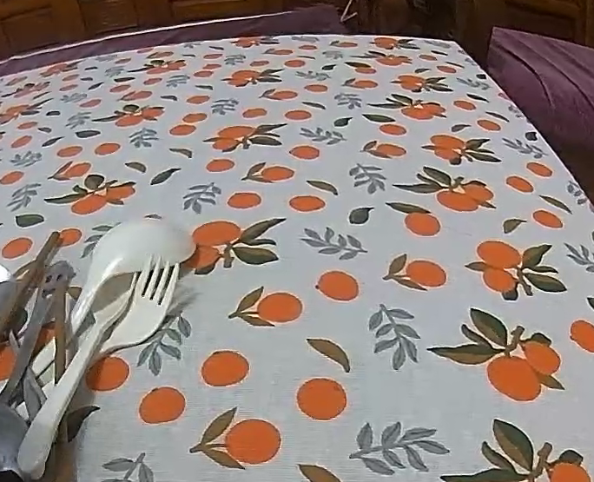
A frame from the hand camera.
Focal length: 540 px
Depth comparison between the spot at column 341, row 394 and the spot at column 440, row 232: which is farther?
The spot at column 440, row 232 is the farther one.
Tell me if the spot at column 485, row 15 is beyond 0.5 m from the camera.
Yes.
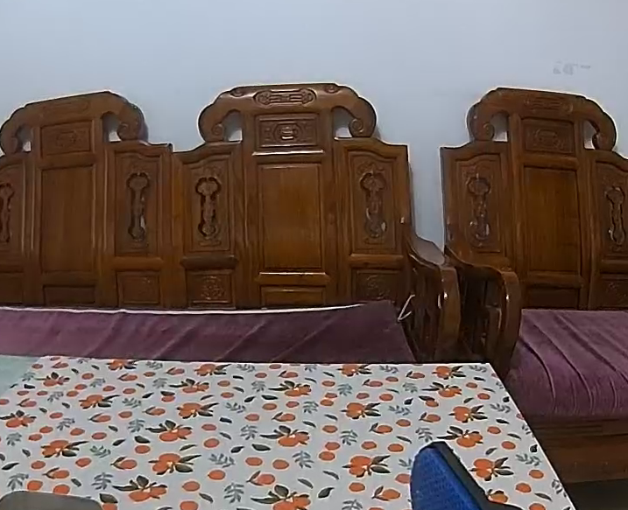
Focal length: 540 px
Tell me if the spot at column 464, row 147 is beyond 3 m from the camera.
No.
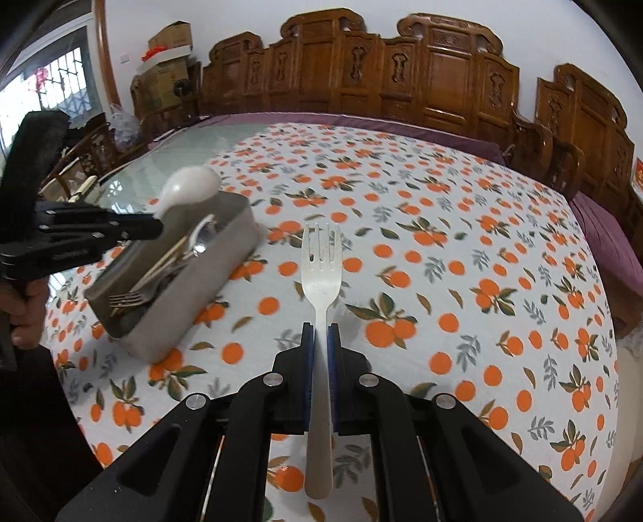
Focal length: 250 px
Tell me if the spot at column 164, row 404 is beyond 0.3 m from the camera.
No.
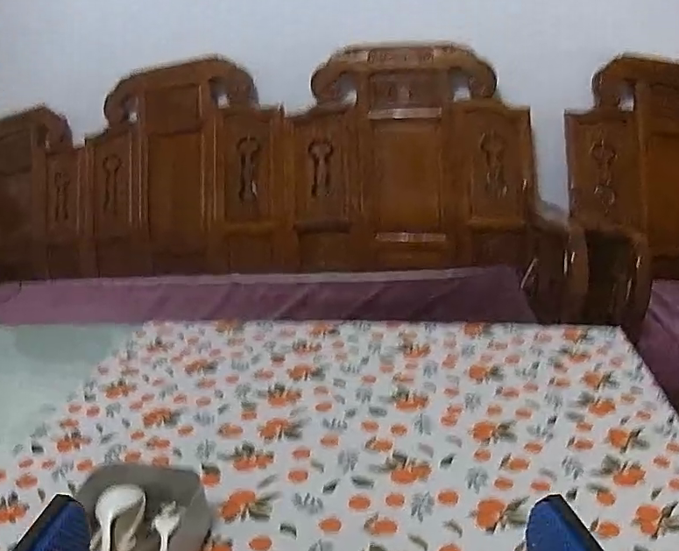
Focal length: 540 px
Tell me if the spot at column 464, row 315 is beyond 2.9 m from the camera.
No.
